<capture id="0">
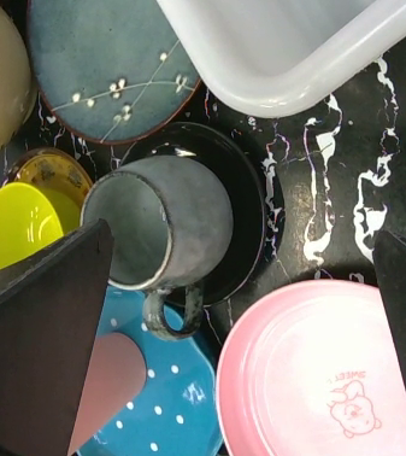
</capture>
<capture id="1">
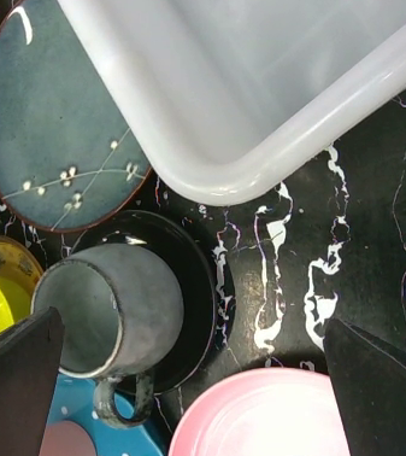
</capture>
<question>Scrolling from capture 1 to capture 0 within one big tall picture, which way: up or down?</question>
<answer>Down</answer>
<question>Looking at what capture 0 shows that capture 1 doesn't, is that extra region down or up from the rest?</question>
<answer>Down</answer>
